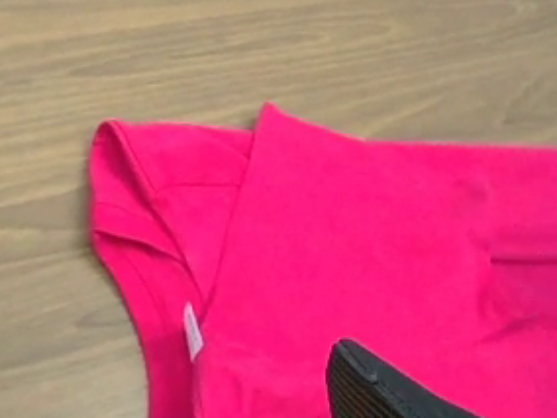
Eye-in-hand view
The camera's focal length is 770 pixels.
1. Which is the closer of the two, pixel (442, 285) or the collar at (165, 367)?
the collar at (165, 367)
2. Work out how far pixel (556, 330) is from the camera's viewpoint. A rough figure will do.
527 millimeters
3. How far do you reckon the collar at (165, 367) is from pixel (556, 330)? A rough figure will do.
270 millimeters
